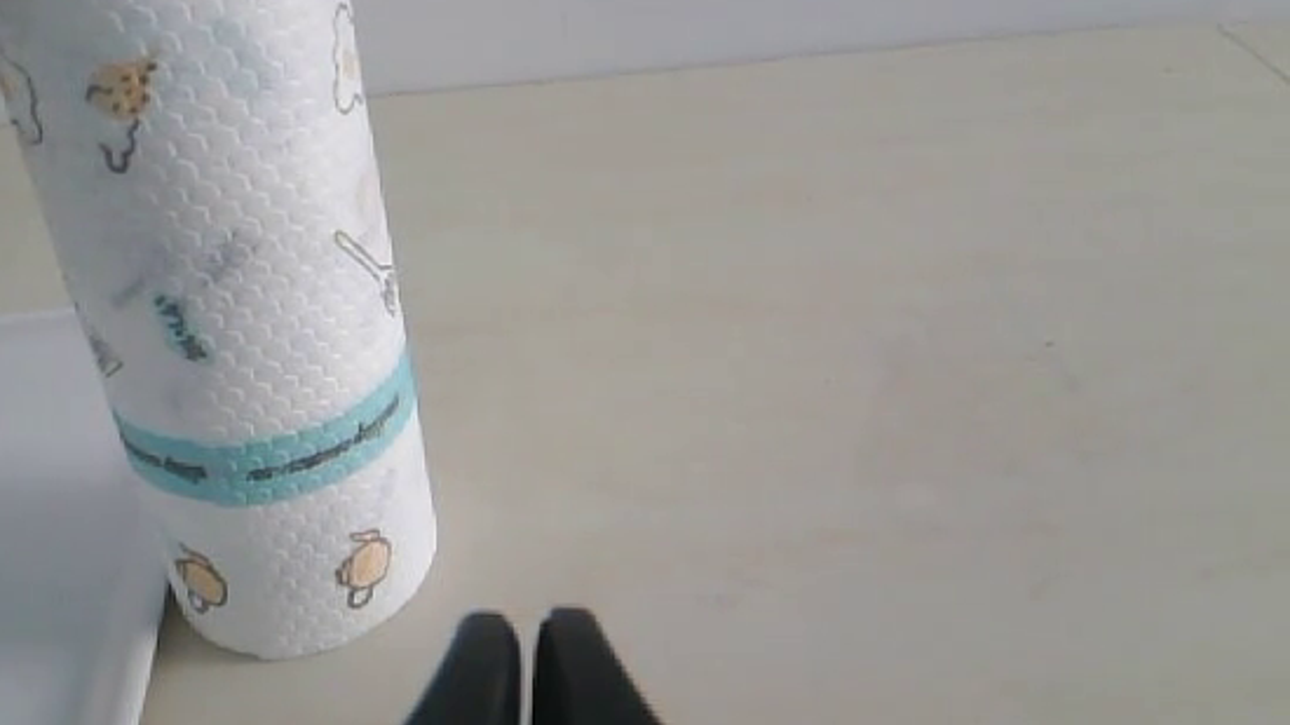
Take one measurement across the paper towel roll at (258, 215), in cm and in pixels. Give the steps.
Actual size: about 7.9 cm
Edge pixels: (64, 282), (379, 174)
Size in pixels = sqrt((379 - 64)^2 + (282 - 174)^2) = 333 px
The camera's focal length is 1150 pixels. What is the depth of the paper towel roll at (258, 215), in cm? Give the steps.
Depth = focal length * actual size / size in pixels = 1150 * 7.9 / 333 = 27.3 cm
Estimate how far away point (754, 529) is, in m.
0.363
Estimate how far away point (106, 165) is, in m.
0.248
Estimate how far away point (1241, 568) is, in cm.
33.1
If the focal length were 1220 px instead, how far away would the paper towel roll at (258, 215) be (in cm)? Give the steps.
Depth = focal length * actual size / size in pixels = 1220 * 7.9 / 333 = 28.9 cm
